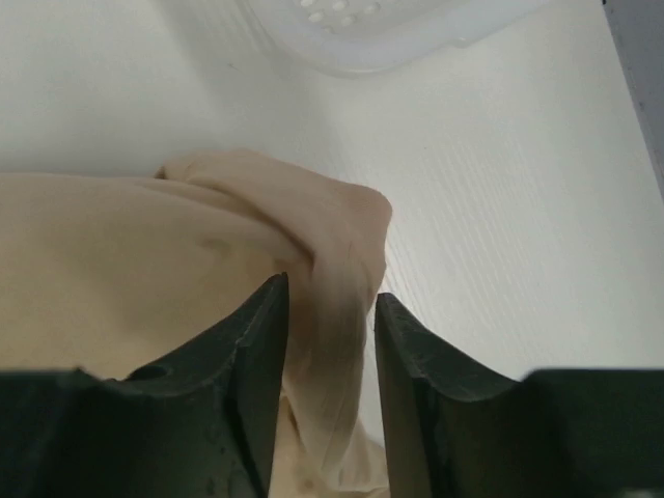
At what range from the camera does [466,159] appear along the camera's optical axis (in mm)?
284

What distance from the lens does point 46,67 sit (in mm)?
239

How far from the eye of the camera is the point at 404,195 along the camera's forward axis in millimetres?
278

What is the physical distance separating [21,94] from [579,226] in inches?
13.59

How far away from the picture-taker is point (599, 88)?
300mm

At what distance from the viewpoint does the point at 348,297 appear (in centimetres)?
16.1

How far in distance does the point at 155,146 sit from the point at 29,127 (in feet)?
0.21

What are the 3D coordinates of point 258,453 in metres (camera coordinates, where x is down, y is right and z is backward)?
(0.044, -0.016, -0.096)

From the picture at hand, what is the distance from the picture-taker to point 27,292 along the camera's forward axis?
21.4 centimetres

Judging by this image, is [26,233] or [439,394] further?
[26,233]

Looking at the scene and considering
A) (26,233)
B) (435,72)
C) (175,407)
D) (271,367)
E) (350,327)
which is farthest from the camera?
(435,72)

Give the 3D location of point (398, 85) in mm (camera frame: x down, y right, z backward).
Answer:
(-100, 41, -274)

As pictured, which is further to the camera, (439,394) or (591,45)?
(591,45)

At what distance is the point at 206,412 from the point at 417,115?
0.25 metres

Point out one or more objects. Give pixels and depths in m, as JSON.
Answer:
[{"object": "basket", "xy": [385, 31], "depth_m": 0.270}]

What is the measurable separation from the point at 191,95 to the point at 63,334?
0.465ft

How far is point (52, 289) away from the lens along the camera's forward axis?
214 millimetres

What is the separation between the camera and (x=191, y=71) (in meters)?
0.25
